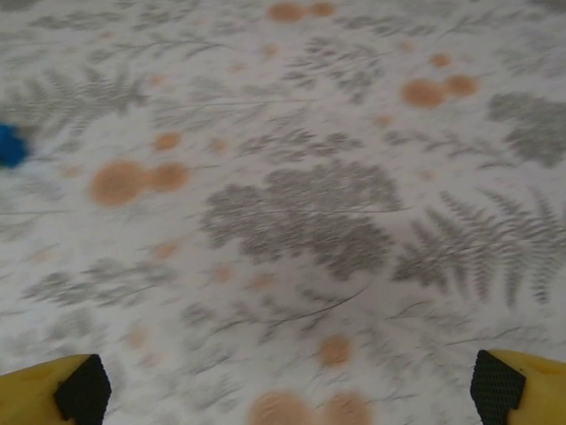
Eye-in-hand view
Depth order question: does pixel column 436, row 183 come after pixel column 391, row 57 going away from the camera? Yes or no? No
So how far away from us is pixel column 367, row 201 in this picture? 31.0 centimeters
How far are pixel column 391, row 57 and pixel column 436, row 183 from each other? 15.5 centimeters
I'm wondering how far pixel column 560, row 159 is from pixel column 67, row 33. 49.7 centimeters
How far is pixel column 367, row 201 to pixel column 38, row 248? 25.0 centimeters
